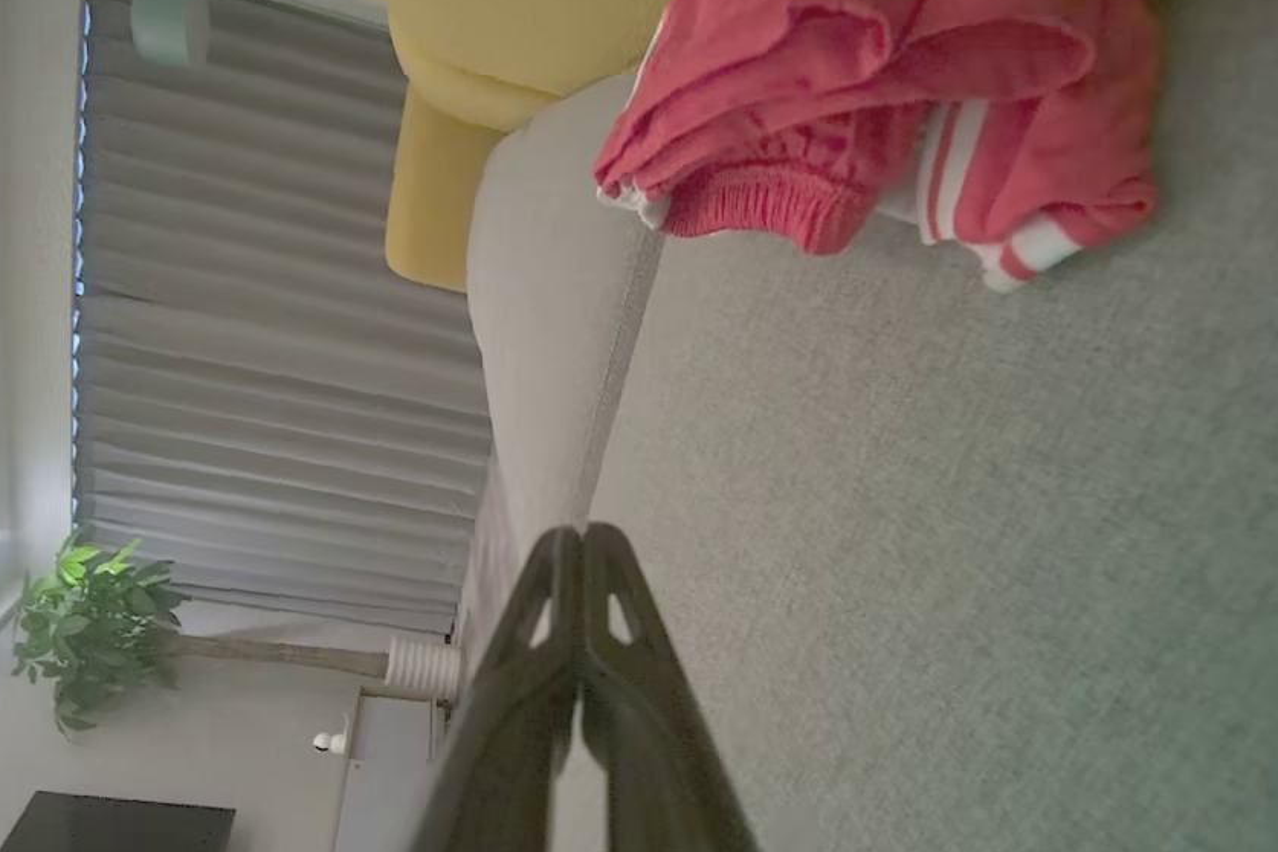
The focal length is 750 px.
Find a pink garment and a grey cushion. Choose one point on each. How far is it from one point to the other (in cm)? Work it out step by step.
Pink garment: pixel (909, 37), depth ≈ 12.7 cm
Grey cushion: pixel (562, 263), depth ≈ 77.9 cm
Offset across the image ≈ 17.2 cm
Depth offset = 77.9 - 12.7 = 65.2 cm
Distance = sqrt(offset across the image^2 + depth offset^2) = sqrt(17.2^2 + 65.2^2) = 67.4 cm
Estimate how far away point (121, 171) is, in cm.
335.2
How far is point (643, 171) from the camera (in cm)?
20.7
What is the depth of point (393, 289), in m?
3.706
